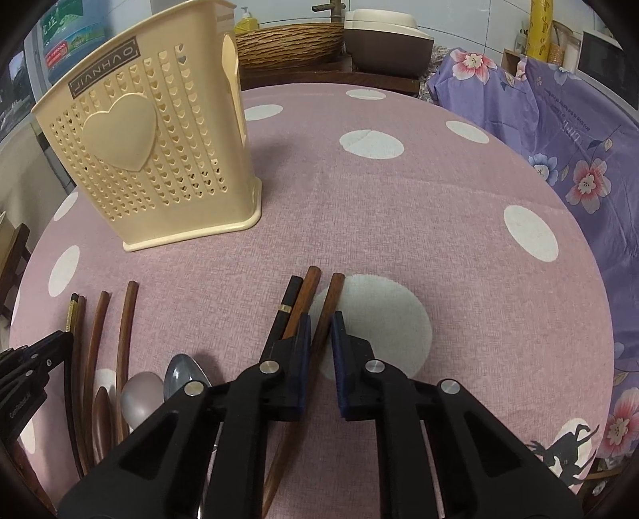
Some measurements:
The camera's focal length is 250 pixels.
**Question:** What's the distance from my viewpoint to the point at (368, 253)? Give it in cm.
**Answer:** 15.7 cm.

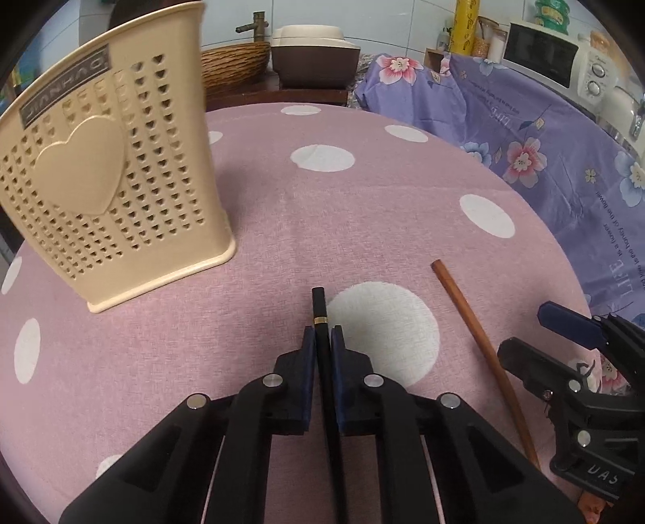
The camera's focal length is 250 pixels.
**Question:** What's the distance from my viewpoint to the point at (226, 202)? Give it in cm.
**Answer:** 19.7 cm.

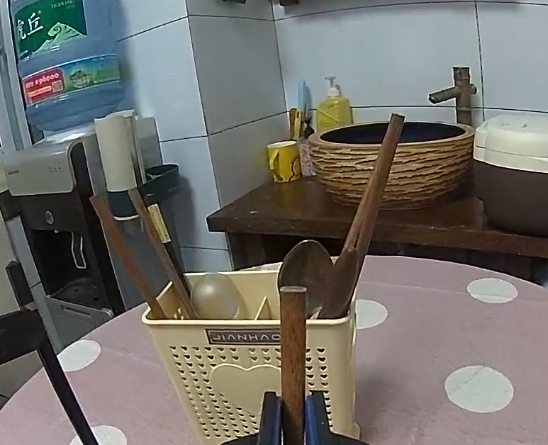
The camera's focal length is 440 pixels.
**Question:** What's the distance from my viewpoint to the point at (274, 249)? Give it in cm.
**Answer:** 101.9 cm.

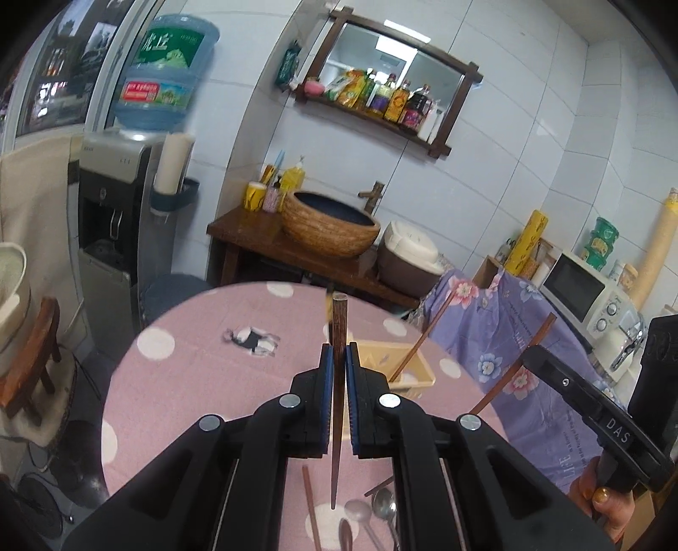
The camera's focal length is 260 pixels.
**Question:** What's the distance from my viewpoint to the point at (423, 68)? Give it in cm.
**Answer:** 86.1 cm.

